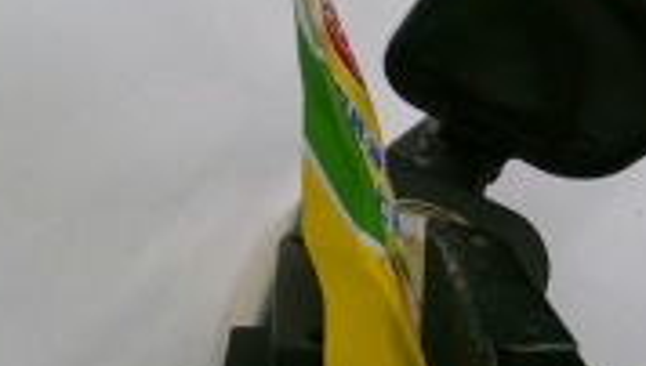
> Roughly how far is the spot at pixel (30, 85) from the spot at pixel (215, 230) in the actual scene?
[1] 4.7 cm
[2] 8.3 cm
2
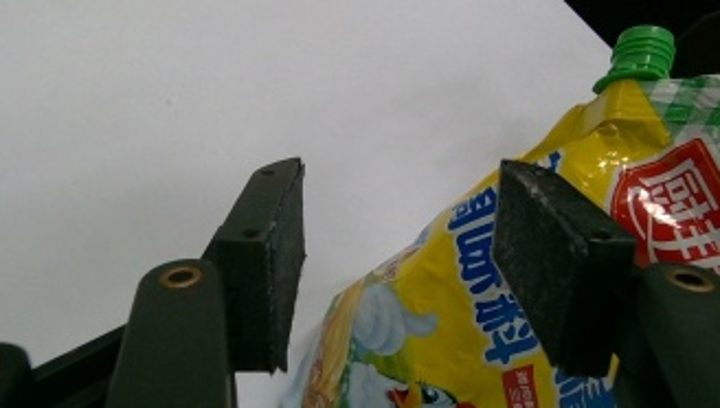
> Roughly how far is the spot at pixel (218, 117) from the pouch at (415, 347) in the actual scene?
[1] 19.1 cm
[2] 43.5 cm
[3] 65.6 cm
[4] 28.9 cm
1
